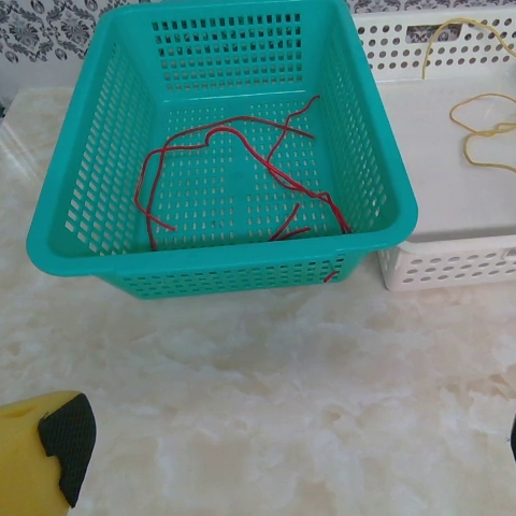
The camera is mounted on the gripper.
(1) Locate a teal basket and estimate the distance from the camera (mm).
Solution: <70, 231>, 302 millimeters
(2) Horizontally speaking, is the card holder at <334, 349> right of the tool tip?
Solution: I don't see any card holder in this image.
